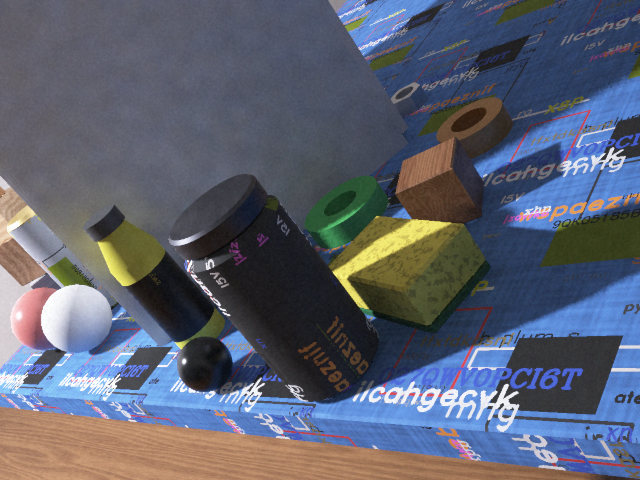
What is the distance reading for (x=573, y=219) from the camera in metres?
0.46

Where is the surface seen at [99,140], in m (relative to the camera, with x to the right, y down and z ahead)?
(-0.175, -0.079, 0.609)

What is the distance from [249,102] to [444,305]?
0.28 meters

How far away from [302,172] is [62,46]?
0.725ft

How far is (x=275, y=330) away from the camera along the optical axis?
433 mm

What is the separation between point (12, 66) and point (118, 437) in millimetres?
1590

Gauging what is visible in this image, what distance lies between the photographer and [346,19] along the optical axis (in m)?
1.26

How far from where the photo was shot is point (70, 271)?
791 millimetres

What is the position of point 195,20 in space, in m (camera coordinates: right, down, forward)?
(-0.100, -0.176, 0.612)

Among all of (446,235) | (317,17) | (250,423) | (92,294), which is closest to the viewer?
(446,235)

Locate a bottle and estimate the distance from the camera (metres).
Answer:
(153,278), 0.590 metres

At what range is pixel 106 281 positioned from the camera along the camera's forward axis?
638mm

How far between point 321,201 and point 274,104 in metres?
0.09

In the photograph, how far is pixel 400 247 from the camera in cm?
48.0

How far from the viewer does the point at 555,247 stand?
0.45m

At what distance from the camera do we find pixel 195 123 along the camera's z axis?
632mm

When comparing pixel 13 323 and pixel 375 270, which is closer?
pixel 375 270

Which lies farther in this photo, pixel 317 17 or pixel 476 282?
pixel 317 17
